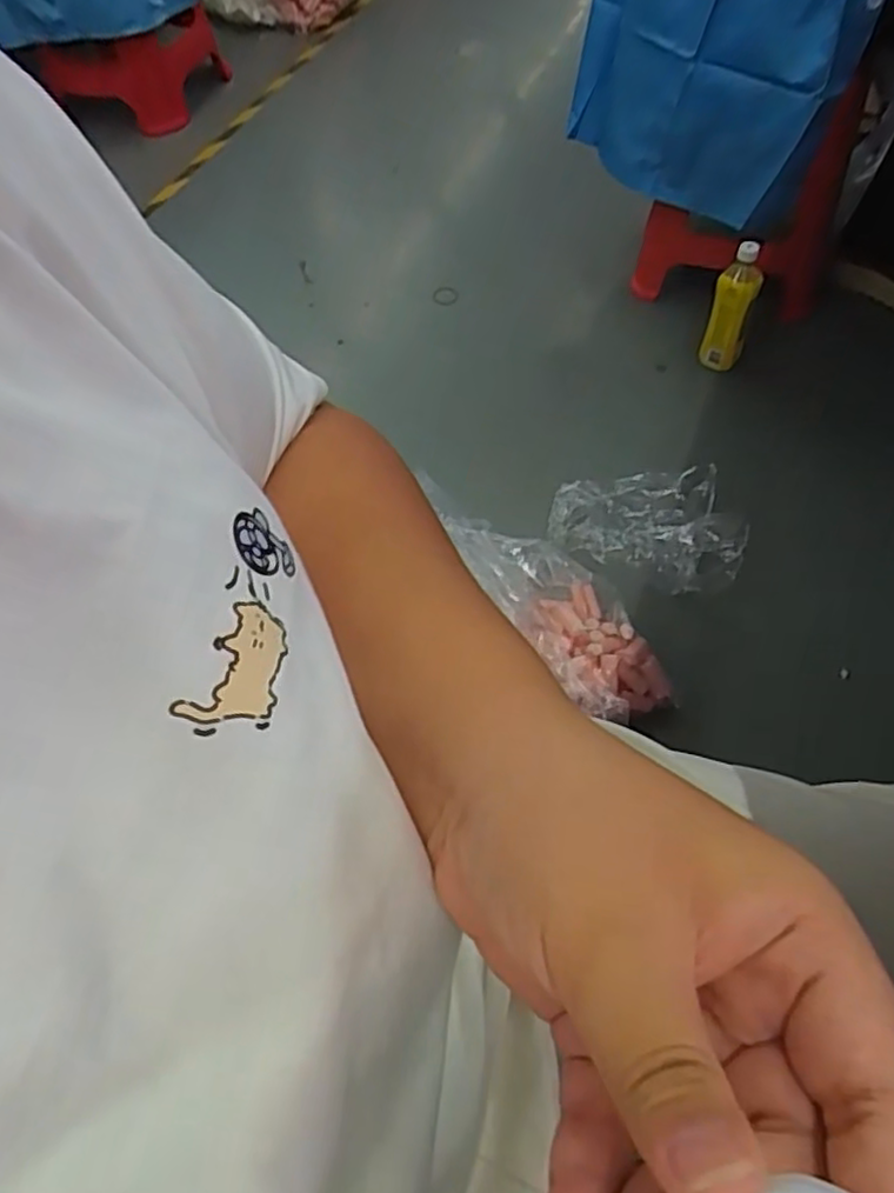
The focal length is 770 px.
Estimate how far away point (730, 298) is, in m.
1.229
